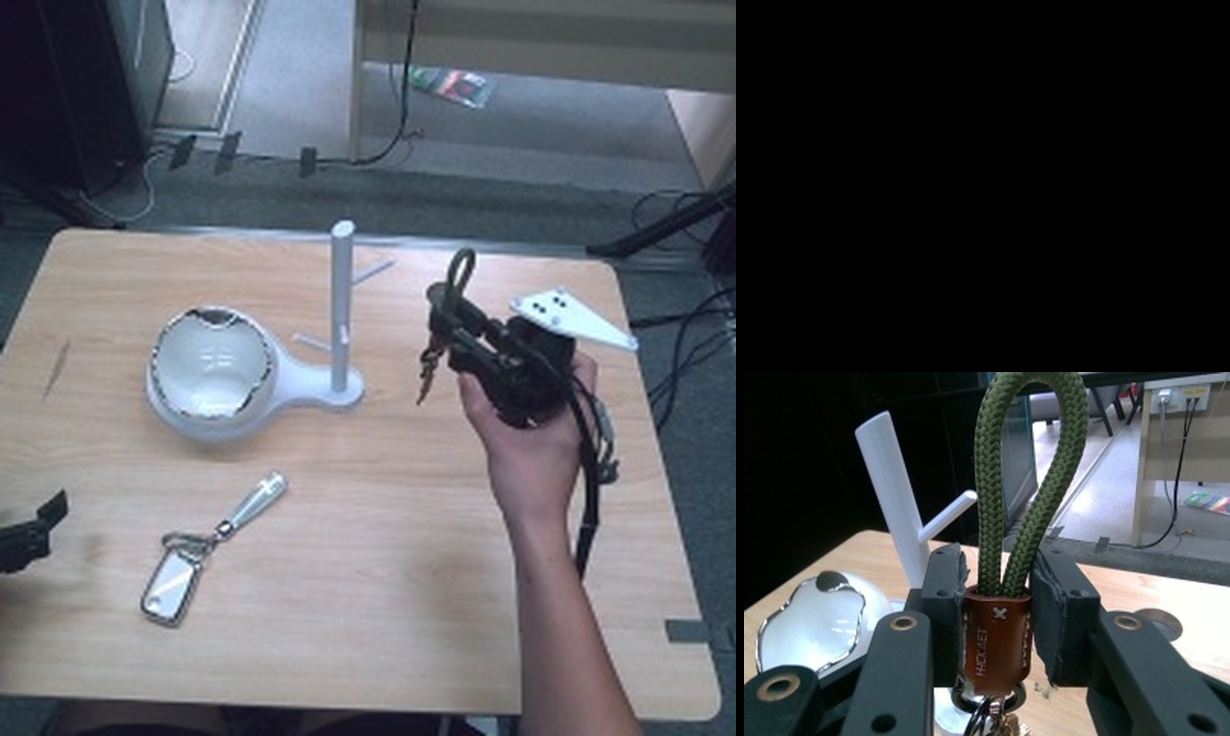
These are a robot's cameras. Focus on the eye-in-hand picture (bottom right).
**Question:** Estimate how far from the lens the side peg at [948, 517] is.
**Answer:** 180 mm

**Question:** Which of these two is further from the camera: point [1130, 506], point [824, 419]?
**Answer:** Point [1130, 506]

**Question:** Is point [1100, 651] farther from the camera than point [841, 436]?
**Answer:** No

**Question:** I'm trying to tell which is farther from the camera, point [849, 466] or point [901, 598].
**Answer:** Point [849, 466]

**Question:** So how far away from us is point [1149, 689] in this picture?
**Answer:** 54 mm

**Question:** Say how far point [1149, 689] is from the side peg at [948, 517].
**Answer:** 140 mm

